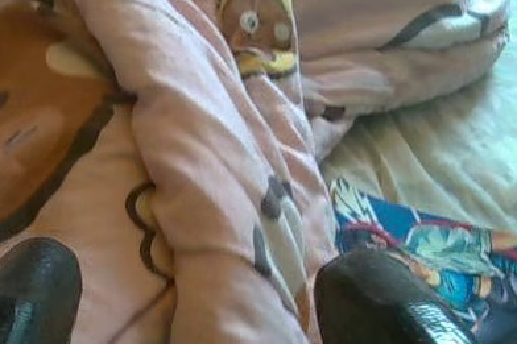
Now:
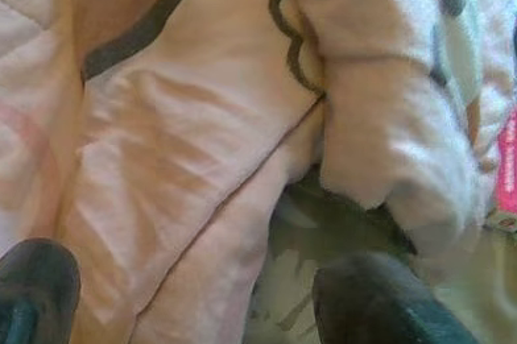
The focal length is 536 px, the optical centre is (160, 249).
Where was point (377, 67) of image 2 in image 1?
[209, 260]
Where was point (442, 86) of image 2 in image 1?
[267, 276]
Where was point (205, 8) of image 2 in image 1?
[70, 204]
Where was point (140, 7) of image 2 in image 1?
[14, 200]
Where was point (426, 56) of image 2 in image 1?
[248, 252]
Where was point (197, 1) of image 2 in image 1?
[64, 198]
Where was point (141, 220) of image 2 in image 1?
out of view
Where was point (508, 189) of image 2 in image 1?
out of view
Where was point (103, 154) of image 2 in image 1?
out of view
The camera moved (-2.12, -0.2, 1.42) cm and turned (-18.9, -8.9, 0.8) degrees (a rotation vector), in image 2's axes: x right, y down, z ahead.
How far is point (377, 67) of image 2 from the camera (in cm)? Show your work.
Match in image 1: (209, 260)
Lens distortion: small
Corrected for the turn = (209, 260) rotated by (18.9, 8.9, -0.8) degrees = (299, 74)
Parallax in x = 299 − 377 = -78 px
Pixels from centre = 299 − 160 = 139 px
Depth = (focal length × move right − pixels from centre × move ahead) / parallax = (536 × (-2.12) − 139 × 1.42) / (-78) = (-1136.32 − 197.38) / (-78) = -1333.7 / (-78) = 17.1 cm
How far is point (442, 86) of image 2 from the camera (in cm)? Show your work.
Match in image 1: (267, 276)
Lens distortion: small
Corrected for the turn = (267, 276) rotated by (18.9, 8.9, -0.8) degrees = (363, 89)
Parallax in x = 363 − 442 = -79 px
Pixels from centre = 363 − 160 = 203 px
Depth = (focal length × move right − pixels from centre × move ahead) / parallax = (536 × (-2.12) − 203 × 1.42) / (-79) = (-1136.32 − 288.26) / (-79) = -1424.58 / (-79) = 18.0 cm
